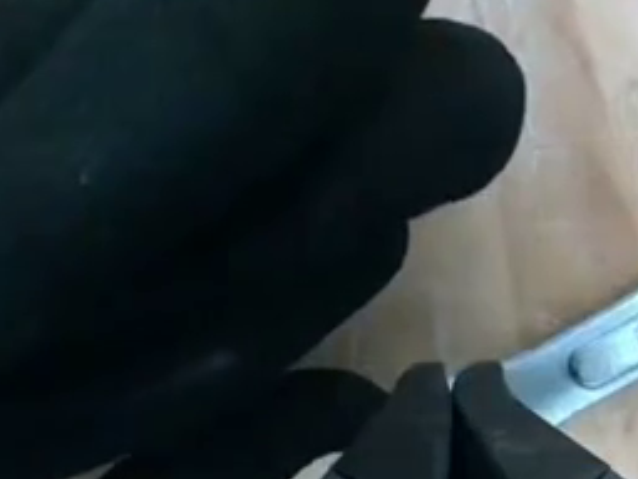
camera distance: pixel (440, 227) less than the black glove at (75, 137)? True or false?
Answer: false
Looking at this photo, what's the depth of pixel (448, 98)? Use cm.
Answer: 8.3
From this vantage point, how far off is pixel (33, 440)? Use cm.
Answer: 8.7
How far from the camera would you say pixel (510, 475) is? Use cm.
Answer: 7.3
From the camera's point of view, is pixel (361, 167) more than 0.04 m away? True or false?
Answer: true
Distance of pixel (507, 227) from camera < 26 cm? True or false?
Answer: true
